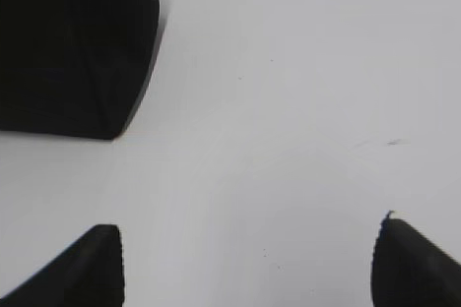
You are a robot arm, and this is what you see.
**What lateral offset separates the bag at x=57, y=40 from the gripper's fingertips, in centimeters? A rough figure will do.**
13 centimeters left or so.

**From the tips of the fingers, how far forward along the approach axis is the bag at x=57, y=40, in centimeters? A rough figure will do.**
24 centimeters forward.

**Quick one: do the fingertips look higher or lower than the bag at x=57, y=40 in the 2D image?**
The fingertips are lower in the 2D image.

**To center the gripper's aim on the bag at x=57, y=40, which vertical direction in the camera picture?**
Up, in its own frame.

